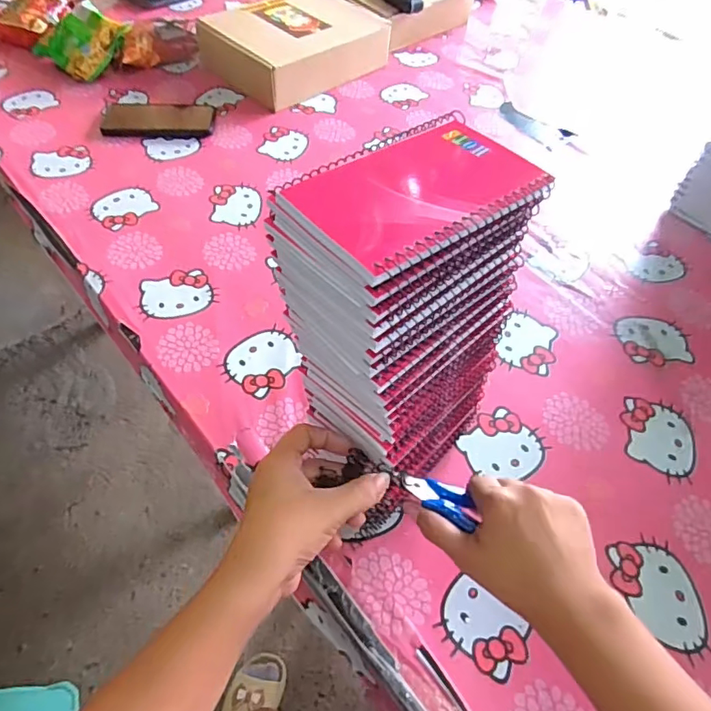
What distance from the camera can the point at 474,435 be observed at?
1.700 ft

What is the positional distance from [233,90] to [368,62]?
0.785 ft

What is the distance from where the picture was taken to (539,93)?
0.96m

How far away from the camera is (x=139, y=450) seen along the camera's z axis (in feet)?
4.58

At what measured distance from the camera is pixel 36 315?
1.57 m

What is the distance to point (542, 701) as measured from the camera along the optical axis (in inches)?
15.13

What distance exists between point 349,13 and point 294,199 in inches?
32.66

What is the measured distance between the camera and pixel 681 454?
518 millimetres

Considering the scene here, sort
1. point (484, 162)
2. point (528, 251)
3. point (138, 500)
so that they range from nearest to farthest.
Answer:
point (484, 162), point (528, 251), point (138, 500)

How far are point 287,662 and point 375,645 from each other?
0.87 metres

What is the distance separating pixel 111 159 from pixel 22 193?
129 millimetres

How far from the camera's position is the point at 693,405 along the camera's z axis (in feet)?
1.82

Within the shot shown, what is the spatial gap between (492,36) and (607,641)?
3.785 feet

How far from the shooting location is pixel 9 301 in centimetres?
150.2

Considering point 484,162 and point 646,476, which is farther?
point 646,476

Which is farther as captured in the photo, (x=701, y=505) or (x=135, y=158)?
(x=135, y=158)

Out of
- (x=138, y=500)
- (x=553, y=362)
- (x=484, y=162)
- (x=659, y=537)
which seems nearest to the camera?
(x=484, y=162)

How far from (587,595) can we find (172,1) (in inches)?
49.02

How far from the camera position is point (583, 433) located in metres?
0.53

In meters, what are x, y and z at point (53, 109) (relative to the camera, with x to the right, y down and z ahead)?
(-0.477, -0.389, 0.817)

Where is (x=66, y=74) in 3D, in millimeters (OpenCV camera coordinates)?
(-480, -467, 859)

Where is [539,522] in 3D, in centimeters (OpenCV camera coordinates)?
(11.6, 10.5, 32.6)
